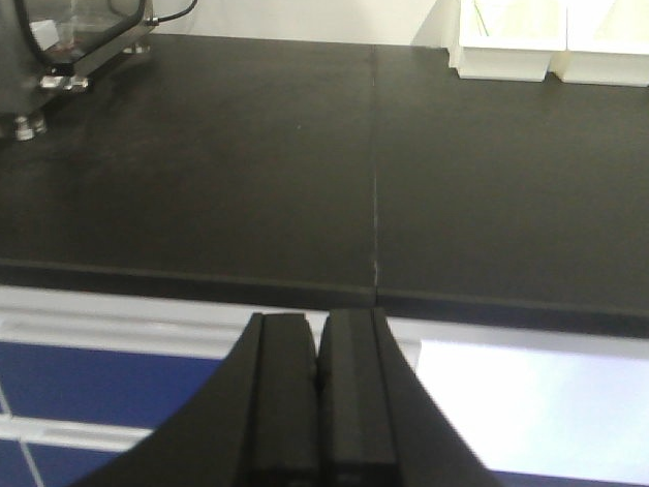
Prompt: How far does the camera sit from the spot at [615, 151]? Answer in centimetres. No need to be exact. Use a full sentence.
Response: The z-distance from the camera to the spot at [615, 151] is 60 centimetres.

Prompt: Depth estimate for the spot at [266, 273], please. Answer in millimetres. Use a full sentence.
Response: The distance between the lens and the spot at [266, 273] is 390 millimetres.

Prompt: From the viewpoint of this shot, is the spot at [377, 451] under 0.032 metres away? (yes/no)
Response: No

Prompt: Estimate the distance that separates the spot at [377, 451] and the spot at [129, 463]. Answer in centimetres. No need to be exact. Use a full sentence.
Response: Measured point to point, the spot at [377, 451] and the spot at [129, 463] are 3 centimetres apart.

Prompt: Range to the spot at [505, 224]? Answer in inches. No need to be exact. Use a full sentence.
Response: From the lens, the spot at [505, 224] is about 18 inches away.

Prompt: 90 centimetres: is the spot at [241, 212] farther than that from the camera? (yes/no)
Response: No

